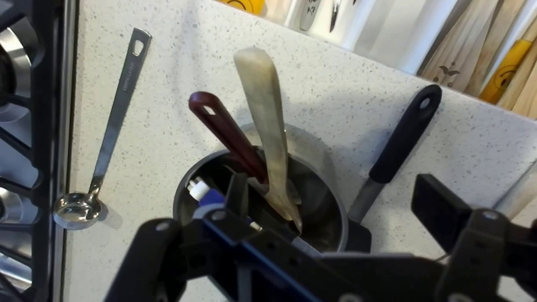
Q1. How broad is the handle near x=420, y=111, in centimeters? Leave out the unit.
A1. 2.7

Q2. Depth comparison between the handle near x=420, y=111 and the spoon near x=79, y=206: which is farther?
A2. spoon

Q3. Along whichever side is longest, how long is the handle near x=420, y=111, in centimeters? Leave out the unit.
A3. 12.4

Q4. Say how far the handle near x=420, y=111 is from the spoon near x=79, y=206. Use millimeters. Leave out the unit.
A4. 456

